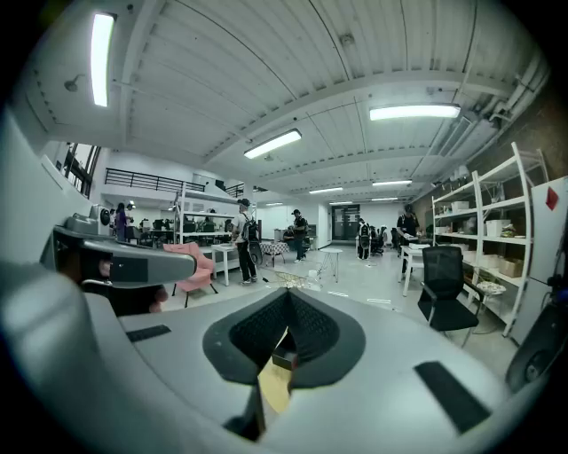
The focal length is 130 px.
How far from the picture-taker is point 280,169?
3.97m

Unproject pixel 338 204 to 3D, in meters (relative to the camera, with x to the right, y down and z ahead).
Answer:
(2.293, -0.768, 5.760)

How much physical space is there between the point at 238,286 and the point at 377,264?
153.40 inches

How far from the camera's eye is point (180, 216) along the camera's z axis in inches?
84.47

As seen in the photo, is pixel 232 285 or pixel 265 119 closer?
pixel 265 119

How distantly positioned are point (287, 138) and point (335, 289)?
2.78 m

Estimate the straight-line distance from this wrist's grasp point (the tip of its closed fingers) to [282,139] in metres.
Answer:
2.25

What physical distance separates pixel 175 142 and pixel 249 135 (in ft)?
6.12

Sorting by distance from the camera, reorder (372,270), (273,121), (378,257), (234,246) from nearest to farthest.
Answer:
(273,121) < (234,246) < (372,270) < (378,257)

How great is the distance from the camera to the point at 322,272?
322.3 cm

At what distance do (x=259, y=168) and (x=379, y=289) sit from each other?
14.008ft

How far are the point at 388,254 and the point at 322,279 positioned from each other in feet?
12.09

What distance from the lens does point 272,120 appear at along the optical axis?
1688 millimetres

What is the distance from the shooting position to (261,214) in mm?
6061

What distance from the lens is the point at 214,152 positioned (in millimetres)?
2699

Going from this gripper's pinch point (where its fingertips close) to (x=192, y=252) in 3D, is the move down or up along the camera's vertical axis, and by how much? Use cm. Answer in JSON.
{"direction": "down", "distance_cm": 51.1}

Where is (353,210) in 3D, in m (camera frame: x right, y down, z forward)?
(2.894, -0.475, 5.489)

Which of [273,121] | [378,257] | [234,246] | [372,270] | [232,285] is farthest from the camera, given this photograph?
[378,257]

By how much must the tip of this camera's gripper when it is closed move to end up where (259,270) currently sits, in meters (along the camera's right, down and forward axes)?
(-0.736, 1.238, 3.267)

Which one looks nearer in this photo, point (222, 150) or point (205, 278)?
point (205, 278)

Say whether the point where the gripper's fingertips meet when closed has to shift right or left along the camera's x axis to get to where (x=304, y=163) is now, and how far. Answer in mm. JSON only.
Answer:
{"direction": "right", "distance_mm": 487}

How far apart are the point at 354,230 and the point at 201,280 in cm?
567.7

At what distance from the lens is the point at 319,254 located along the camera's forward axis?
5.14 m

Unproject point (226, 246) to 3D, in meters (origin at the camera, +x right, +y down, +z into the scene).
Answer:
(-1.321, 0.536, 2.719)

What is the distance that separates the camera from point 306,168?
3596mm

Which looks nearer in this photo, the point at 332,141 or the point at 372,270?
the point at 332,141

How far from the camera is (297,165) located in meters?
3.66
